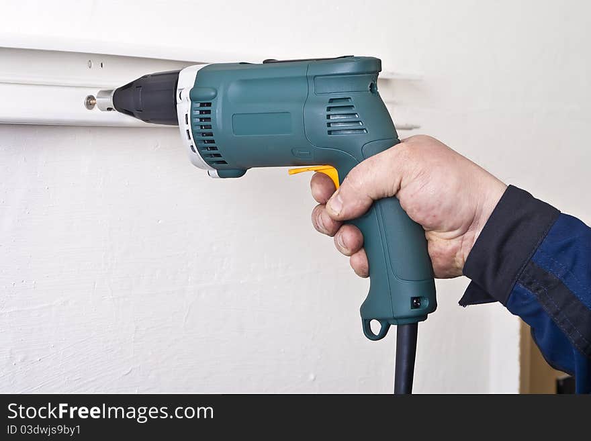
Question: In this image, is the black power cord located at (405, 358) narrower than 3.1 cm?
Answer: Yes.

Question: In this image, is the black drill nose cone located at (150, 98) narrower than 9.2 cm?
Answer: Yes.

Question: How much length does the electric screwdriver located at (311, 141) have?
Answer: Somewhere around 27.6 cm.

